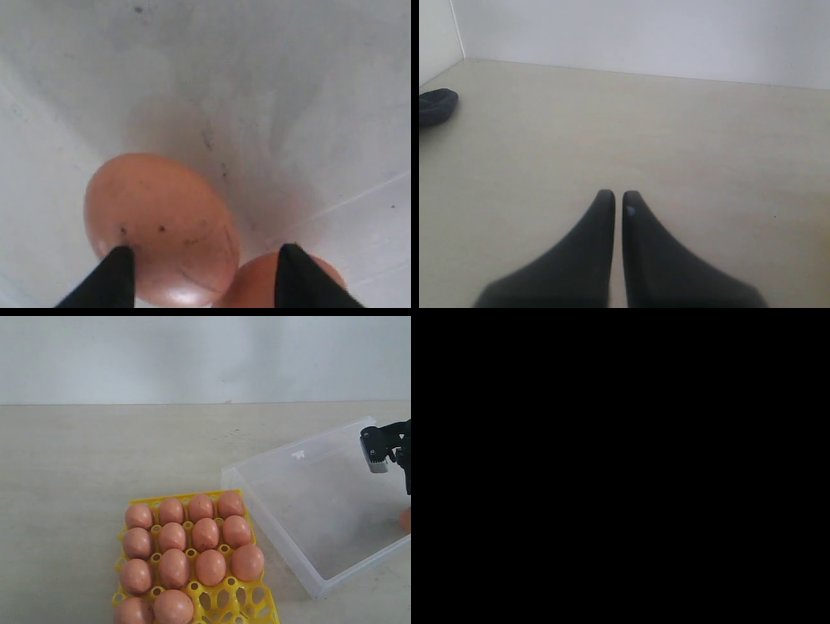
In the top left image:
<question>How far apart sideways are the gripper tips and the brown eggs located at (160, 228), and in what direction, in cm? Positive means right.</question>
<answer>-1.2</answer>
